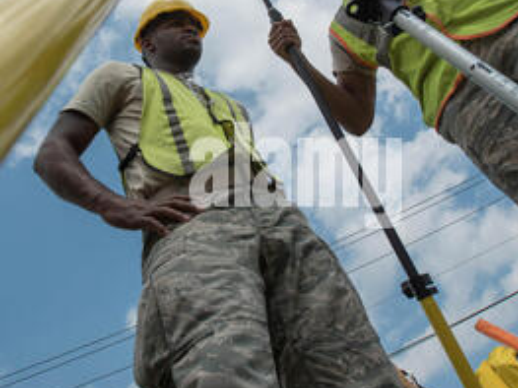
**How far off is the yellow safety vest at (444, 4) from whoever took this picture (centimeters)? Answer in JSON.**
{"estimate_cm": 182}

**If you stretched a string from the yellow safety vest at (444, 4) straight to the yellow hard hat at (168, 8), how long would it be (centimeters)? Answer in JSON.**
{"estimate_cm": 102}

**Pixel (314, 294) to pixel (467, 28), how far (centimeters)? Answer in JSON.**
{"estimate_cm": 76}

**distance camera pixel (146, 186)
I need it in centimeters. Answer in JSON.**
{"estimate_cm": 172}

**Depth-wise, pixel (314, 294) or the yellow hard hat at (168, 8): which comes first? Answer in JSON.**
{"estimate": "pixel (314, 294)"}

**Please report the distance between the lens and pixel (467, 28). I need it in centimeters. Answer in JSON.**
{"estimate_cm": 176}

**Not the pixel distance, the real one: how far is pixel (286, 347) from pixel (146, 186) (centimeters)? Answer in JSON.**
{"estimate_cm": 52}

